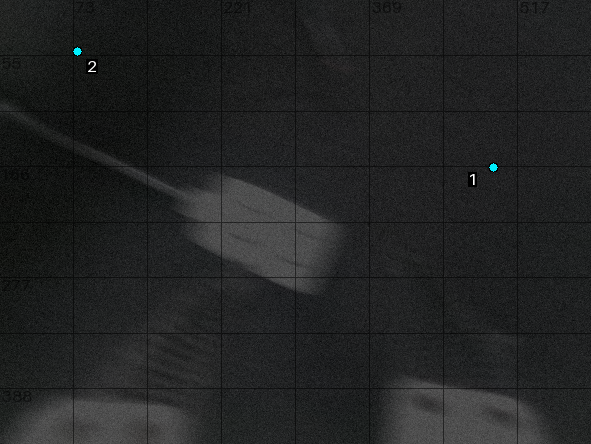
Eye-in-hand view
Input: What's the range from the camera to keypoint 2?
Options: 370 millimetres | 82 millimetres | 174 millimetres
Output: 174 millimetres
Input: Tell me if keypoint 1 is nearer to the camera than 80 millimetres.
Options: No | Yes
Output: No
